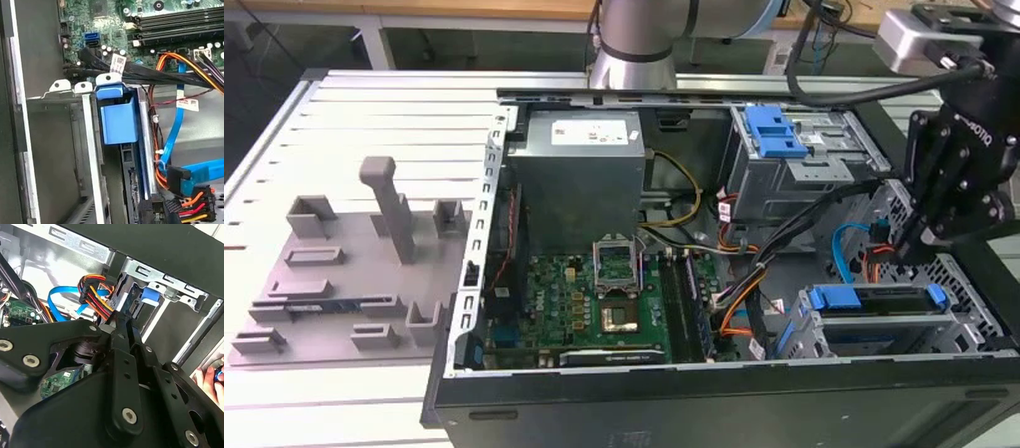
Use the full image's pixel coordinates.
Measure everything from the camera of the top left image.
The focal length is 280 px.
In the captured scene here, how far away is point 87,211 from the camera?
0.285 meters

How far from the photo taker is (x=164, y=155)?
26.4 centimetres

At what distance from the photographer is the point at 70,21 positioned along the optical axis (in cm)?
33.6

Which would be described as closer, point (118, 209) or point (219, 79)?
point (118, 209)

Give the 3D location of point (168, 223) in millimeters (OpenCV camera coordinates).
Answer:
(26, 52, 126)

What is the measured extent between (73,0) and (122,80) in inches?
5.35

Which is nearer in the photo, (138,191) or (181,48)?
(138,191)

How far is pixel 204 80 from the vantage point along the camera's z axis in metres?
0.264

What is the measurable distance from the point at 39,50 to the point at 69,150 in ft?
0.402

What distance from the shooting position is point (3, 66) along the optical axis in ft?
0.598

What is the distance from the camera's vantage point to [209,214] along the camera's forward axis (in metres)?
0.181

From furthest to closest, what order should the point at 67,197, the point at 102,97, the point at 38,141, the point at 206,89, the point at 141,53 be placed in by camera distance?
the point at 141,53 → the point at 67,197 → the point at 206,89 → the point at 38,141 → the point at 102,97

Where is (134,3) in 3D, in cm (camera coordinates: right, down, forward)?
(2.7, -12.8, 32.3)

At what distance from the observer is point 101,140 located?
193 mm

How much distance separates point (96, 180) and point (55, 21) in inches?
7.96

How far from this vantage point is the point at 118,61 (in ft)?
0.834

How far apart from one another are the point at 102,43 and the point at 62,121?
0.340 ft

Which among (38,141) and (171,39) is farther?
(171,39)

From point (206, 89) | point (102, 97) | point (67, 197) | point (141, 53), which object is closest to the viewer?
point (102, 97)

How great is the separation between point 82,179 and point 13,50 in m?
0.208

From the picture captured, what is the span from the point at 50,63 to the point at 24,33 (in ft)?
0.178

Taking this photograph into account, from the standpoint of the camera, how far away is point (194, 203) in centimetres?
18.3

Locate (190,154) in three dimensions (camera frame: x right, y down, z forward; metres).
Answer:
(0.097, 0.052, 0.333)
